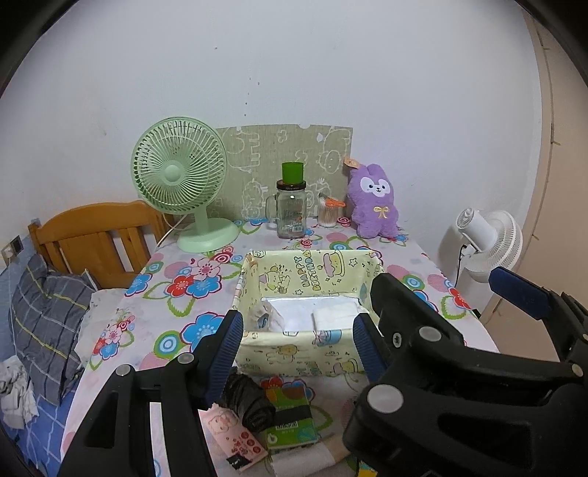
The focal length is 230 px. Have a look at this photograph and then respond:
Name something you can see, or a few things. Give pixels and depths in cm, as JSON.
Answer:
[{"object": "cotton swab jar", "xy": [327, 212], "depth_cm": 61.5}, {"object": "black rolled cloth", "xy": [250, 402], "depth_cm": 18.6}, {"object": "green tissue pack", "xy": [292, 422], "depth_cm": 19.3}, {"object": "green desk fan", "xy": [184, 183], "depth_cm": 39.3}, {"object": "pale yellow fabric bin", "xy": [294, 352], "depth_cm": 22.1}, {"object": "purple plush rabbit", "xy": [375, 199], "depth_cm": 56.4}]

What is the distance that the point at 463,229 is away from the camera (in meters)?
0.614

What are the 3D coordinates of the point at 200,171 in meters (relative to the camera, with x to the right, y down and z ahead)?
(-0.187, -0.166, 0.394)

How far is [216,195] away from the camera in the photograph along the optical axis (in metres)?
0.458

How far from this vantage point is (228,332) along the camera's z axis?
9.6 cm

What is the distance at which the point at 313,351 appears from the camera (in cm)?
22.2

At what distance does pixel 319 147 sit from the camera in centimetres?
59.5

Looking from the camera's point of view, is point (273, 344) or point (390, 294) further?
point (273, 344)

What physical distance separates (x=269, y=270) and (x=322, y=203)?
33.3 cm

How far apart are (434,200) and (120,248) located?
3.926ft

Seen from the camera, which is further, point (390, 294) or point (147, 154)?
point (147, 154)

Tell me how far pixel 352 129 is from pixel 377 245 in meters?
0.343

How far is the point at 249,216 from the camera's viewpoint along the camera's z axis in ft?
2.267

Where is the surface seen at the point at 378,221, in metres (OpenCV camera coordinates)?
(0.215, -0.092, 0.563)

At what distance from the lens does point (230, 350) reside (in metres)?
0.095

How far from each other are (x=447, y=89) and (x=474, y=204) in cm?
48.9

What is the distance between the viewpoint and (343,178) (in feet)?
2.132
